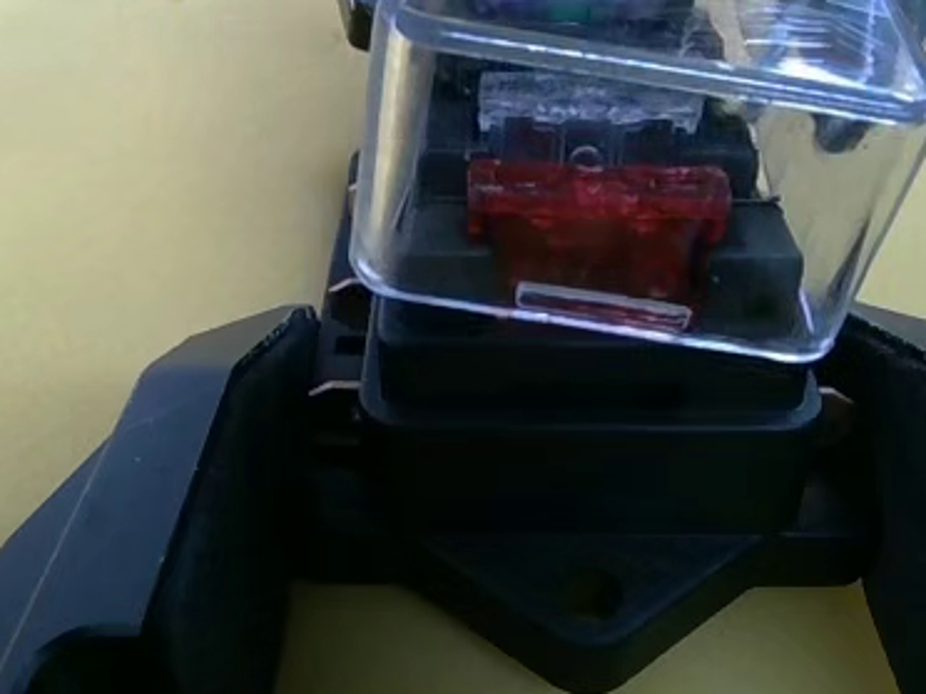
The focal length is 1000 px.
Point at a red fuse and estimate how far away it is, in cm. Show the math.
Pixel: (621, 232)
Endpoints: (469, 227), (723, 235)
Size in the image = √((723 - 469)² + (235 - 227)²) = 254 px
Actual size ≈ 1.8 cm
Depth = focal length · actual size / size in the image = 1000 · 1.8 / 254 = 7.1 cm
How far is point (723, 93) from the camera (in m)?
0.07
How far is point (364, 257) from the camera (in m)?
0.07
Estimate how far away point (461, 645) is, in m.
0.09
